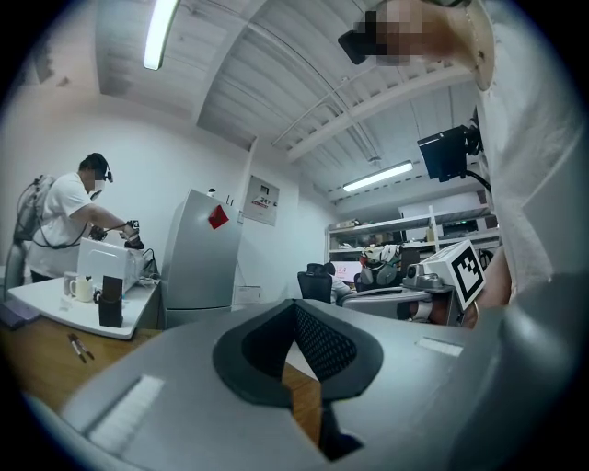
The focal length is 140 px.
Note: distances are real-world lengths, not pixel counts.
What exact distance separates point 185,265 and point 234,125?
202.2 centimetres

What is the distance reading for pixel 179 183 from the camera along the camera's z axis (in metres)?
1.277

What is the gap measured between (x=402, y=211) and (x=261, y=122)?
350.7cm

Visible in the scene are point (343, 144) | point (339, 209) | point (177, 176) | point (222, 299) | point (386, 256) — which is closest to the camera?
point (386, 256)

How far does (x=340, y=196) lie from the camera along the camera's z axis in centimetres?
341.0

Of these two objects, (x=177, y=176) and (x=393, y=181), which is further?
(x=393, y=181)

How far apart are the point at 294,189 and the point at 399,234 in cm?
242.0

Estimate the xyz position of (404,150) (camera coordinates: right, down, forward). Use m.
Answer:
(1.838, -1.412, 1.760)

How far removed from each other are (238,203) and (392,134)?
241.7 centimetres

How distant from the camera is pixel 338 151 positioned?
6.876 feet

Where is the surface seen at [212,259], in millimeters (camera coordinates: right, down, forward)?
(-627, 195, 950)

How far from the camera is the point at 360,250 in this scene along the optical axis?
254.0 cm

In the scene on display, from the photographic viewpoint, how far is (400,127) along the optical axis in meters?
1.390

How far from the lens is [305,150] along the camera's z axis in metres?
1.976

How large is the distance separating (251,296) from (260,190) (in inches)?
52.65

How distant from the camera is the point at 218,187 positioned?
160.1 centimetres

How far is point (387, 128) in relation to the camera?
57.89 inches

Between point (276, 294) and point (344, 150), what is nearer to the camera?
point (276, 294)

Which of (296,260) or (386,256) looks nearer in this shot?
(386,256)

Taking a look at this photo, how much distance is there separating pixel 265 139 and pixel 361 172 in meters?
1.936

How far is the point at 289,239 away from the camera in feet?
6.667

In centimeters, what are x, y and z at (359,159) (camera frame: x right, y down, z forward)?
(116.3, -135.3, 220.3)

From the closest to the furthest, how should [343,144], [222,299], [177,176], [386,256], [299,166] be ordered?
[386,256], [222,299], [177,176], [343,144], [299,166]
